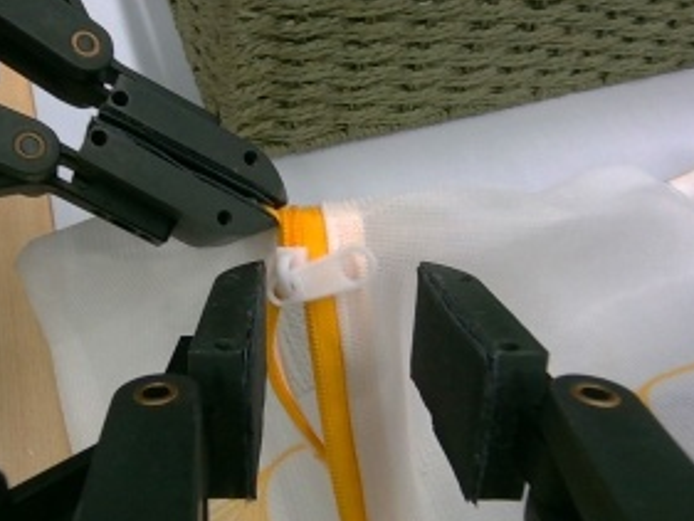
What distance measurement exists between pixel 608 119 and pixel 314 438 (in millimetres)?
219

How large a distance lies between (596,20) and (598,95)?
0.172 feet

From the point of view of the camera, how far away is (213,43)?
19.5 centimetres

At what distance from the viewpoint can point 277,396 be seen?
17.4 centimetres

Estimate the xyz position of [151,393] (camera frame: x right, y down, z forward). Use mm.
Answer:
(-25, 17, 67)

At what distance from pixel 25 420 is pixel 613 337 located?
0.702 ft

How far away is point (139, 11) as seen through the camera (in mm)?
278

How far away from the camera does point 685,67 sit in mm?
308

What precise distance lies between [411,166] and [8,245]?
181 millimetres

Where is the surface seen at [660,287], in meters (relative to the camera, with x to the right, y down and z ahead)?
(0.109, 0.010, 0.199)

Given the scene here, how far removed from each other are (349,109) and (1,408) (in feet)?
0.592

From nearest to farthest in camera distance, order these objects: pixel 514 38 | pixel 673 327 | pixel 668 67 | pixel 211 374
pixel 211 374 → pixel 673 327 → pixel 514 38 → pixel 668 67

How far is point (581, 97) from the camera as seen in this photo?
28.7 cm

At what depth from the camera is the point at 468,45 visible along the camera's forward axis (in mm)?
228

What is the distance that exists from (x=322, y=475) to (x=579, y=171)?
18.2 cm

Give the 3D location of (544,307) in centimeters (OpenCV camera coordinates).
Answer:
(6.8, 1.7, 19.3)

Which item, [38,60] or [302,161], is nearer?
[38,60]

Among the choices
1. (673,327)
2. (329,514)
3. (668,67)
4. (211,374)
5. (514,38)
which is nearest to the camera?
(211,374)

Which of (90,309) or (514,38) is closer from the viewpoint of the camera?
(90,309)

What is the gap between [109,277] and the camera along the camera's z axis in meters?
0.184

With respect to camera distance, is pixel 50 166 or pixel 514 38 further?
pixel 514 38

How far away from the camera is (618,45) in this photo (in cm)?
26.8

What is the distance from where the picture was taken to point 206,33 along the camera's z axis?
0.670 ft
